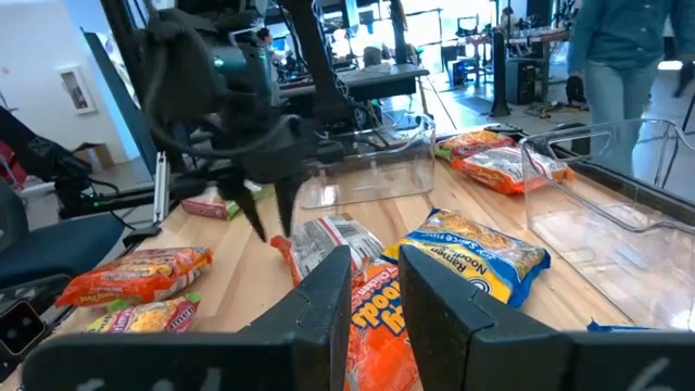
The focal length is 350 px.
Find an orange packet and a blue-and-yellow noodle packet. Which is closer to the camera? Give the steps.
Orange packet: pixel (148, 275), depth ≈ 38.9 cm
Blue-and-yellow noodle packet: pixel (501, 262), depth ≈ 33.5 cm
Compare the depths: 33.5 < 38.9
Answer: blue-and-yellow noodle packet
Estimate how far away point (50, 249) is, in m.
1.389
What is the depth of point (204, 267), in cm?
47.3
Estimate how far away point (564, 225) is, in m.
0.430
